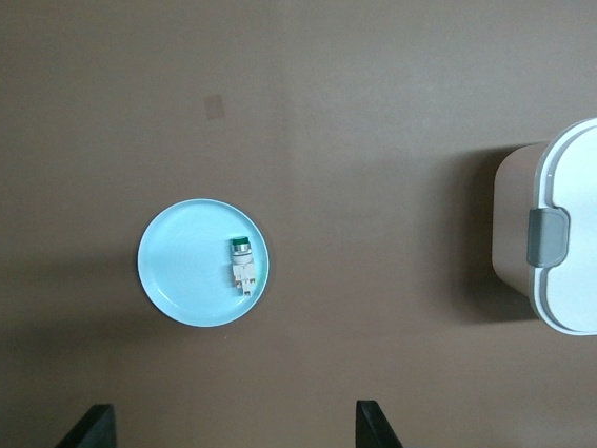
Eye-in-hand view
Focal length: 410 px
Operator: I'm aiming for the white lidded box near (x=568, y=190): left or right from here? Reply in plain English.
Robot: right
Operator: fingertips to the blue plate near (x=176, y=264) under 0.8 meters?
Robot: yep
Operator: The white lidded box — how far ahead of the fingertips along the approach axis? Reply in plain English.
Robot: That'd be 0.275 meters.
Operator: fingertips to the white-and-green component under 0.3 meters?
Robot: nope
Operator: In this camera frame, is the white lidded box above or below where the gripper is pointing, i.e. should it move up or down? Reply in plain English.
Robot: It's up.
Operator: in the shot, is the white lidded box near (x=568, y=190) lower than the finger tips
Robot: Nope.
